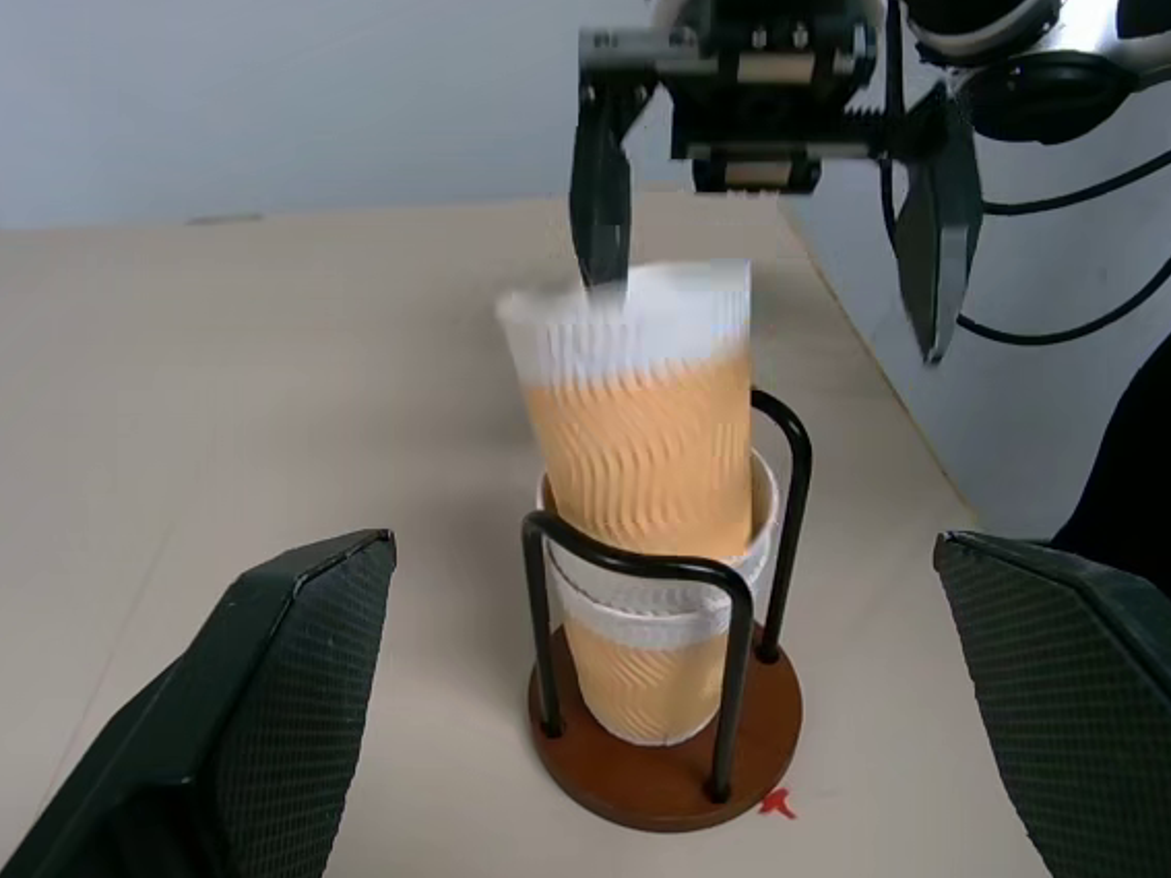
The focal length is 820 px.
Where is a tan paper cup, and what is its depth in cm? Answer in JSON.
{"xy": [635, 374], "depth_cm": 20.7}
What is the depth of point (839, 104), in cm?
22.5
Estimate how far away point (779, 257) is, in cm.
59.9
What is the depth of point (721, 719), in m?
0.260
